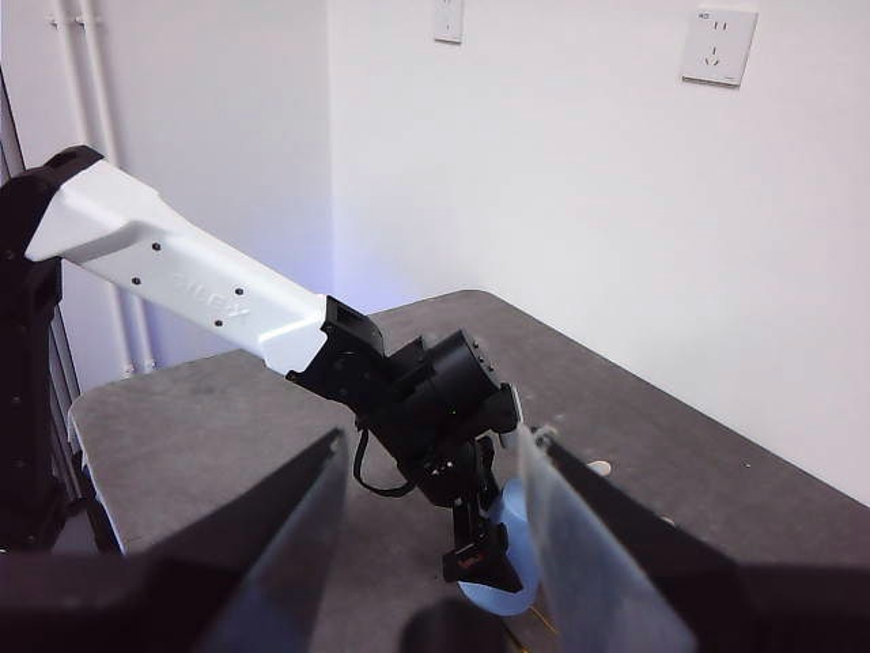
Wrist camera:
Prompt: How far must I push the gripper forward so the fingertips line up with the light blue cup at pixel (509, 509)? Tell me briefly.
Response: Estimated 32.1 cm.

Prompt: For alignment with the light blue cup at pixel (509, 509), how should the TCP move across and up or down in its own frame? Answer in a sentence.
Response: The offset is 5.3 cm right and 26.0 cm down.

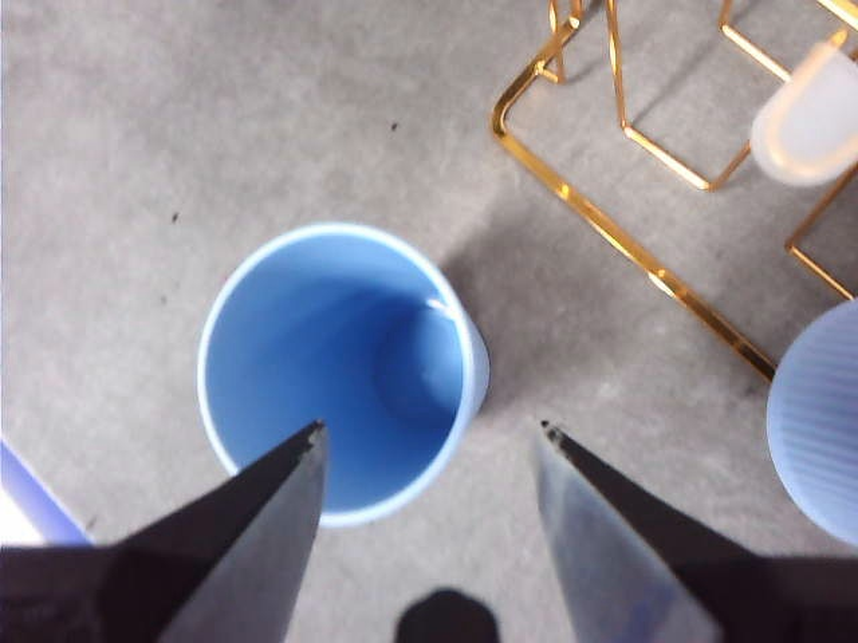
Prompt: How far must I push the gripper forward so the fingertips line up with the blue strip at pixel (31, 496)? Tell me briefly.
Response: Estimated 16.1 cm.

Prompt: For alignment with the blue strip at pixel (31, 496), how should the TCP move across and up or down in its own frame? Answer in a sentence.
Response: The offset is 21.7 cm left and 13.1 cm down.

